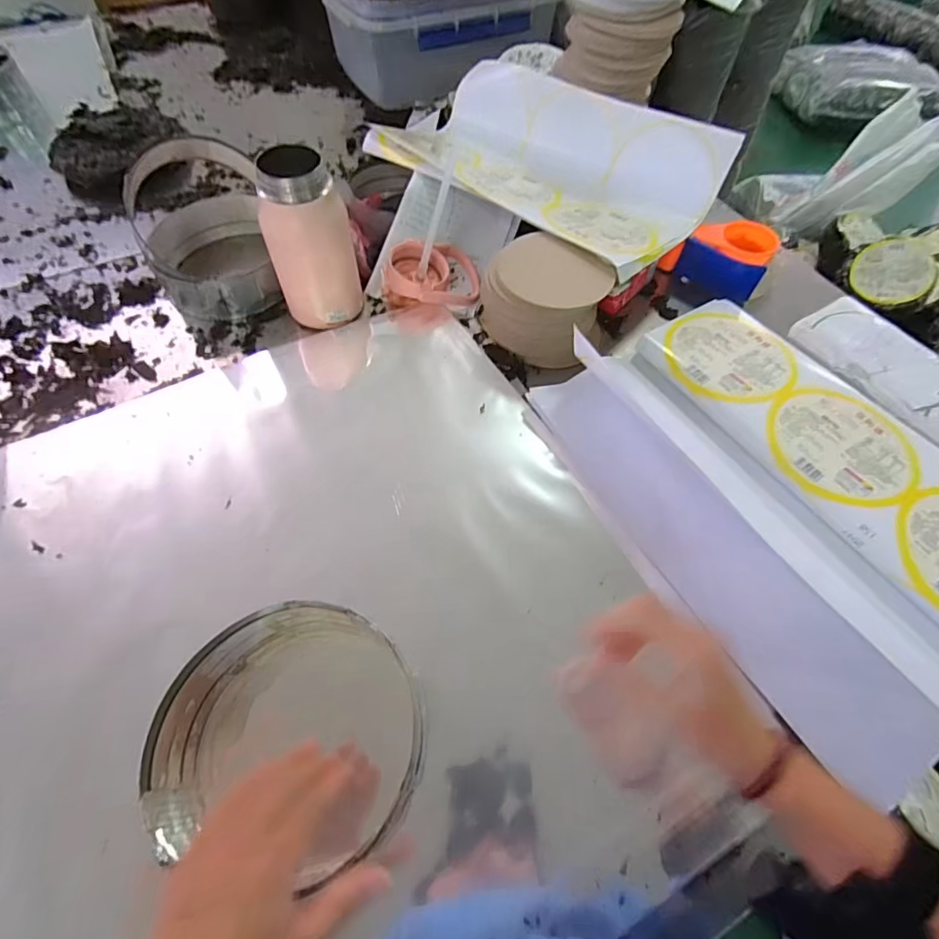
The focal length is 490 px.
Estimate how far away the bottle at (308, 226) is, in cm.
60.3
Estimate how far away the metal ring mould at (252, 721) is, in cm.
37.0
